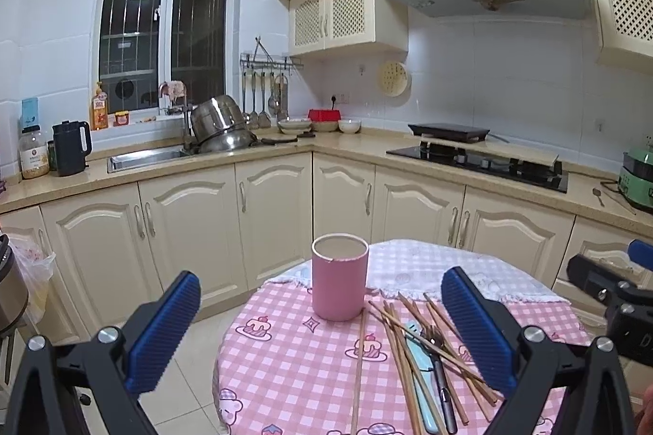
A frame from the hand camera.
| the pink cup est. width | 0.07 meters |
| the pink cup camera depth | 0.38 meters |
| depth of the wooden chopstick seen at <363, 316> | 0.41 meters |
